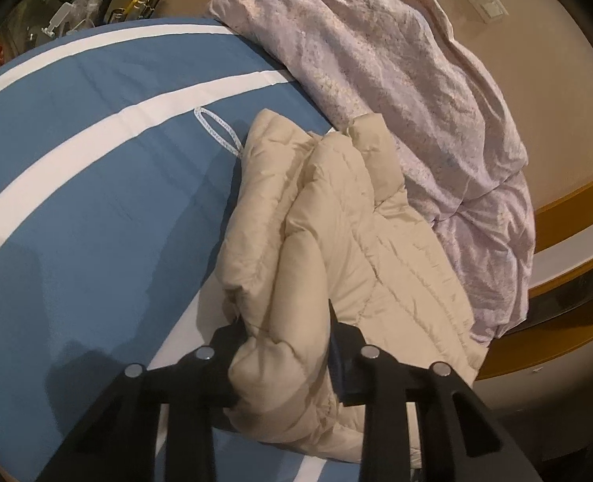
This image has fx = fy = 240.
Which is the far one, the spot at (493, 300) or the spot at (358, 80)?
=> The spot at (493, 300)
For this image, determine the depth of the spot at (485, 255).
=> 440 mm
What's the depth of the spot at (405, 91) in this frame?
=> 320 mm
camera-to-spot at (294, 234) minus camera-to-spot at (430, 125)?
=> -232 mm
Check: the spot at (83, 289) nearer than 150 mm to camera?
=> Yes
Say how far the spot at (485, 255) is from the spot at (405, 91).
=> 396 mm
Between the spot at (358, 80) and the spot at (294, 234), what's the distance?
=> 347 mm
